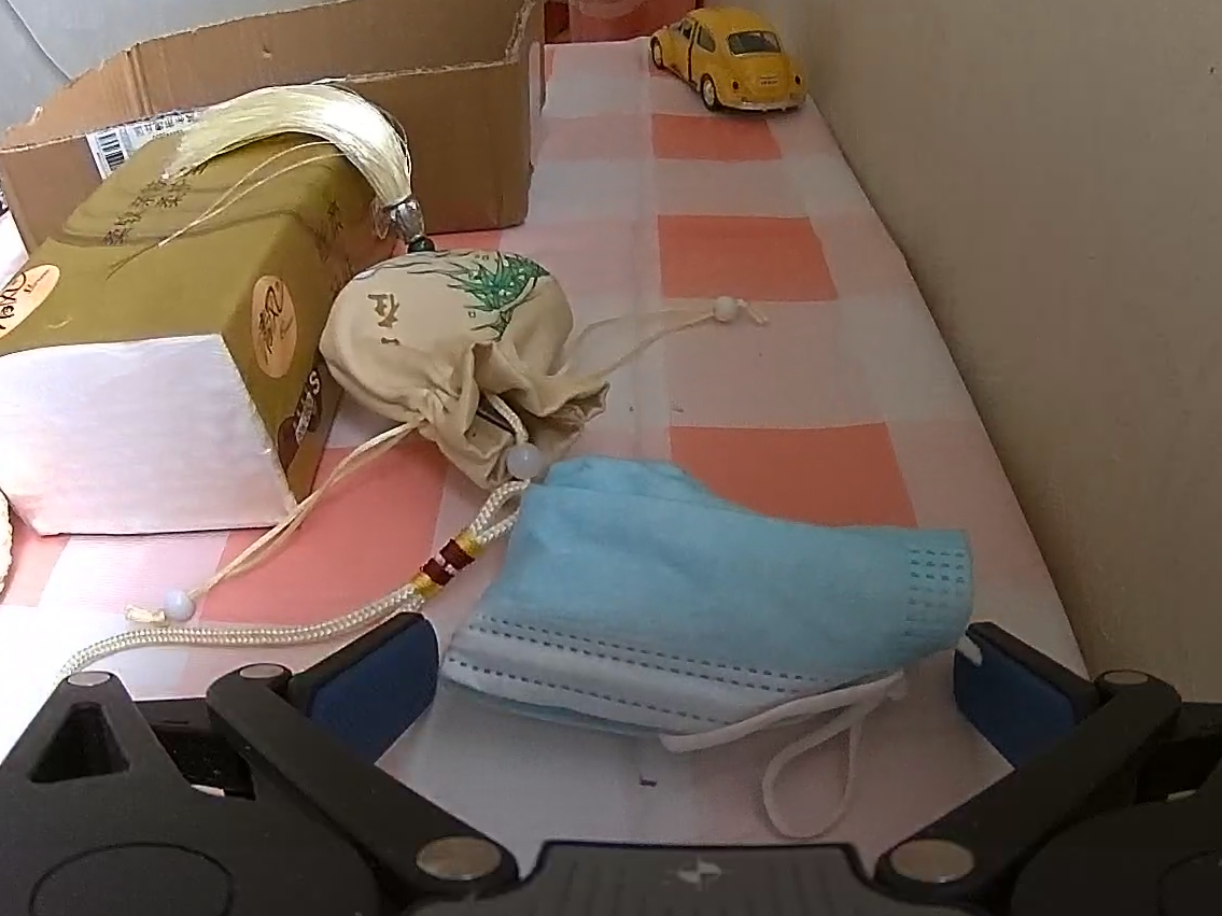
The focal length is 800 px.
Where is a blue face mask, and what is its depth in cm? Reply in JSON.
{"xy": [728, 581], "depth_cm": 12.5}
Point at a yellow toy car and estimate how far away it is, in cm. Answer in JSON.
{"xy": [732, 58], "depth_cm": 35.4}
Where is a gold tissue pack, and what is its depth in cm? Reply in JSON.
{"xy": [136, 350], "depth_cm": 13.4}
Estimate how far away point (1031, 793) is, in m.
0.064
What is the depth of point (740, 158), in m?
0.325
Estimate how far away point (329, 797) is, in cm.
6.1
